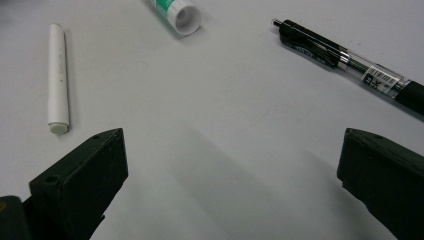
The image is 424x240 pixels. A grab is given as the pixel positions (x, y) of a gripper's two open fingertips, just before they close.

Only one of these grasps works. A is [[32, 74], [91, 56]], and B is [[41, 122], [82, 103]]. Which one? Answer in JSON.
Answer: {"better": "A", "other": "off_balance"}

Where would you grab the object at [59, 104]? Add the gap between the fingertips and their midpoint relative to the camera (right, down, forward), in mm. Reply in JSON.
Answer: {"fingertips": [[44, 79], [79, 64]], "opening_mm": 33, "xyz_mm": [-133, -43, 193]}

